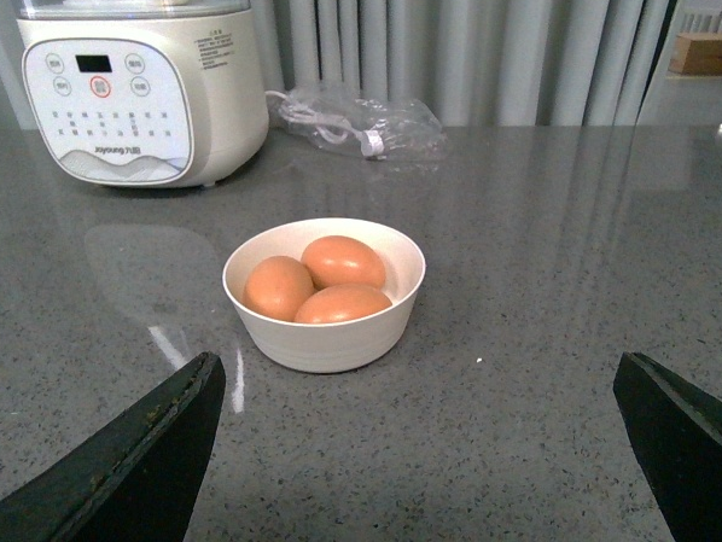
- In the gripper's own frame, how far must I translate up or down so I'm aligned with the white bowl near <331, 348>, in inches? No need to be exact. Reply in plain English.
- The gripper's vertical error to the white bowl near <331, 348>, expressed in its own frame, is 4 inches down.
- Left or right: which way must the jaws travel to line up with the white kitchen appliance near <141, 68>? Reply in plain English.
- For alignment with the white kitchen appliance near <141, 68>, the direction of travel is left.
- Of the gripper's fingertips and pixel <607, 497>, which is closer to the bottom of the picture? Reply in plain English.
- Pixel <607, 497> is nearer the bottom of the picture than the gripper's fingertips.
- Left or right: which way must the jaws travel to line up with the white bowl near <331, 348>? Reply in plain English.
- For alignment with the white bowl near <331, 348>, the direction of travel is left.
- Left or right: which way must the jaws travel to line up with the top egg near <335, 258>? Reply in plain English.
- For alignment with the top egg near <335, 258>, the direction of travel is left.
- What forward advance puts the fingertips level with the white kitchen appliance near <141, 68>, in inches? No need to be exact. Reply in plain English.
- The fingertips would come level with the white kitchen appliance near <141, 68> after a forward move of 14 inches.
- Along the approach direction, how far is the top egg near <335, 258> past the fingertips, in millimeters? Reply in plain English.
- In the gripper's forward direction, the gap from the tips to the top egg near <335, 258> measures 186 millimeters.
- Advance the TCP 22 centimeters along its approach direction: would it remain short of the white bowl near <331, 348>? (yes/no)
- no
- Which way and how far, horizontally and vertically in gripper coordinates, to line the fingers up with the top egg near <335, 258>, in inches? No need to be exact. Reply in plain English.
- The sideways and vertical offset from the gripper's axis to the top egg near <335, 258> is 1 inch left and 3 inches down.
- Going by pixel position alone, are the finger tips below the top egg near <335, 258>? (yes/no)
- Yes.
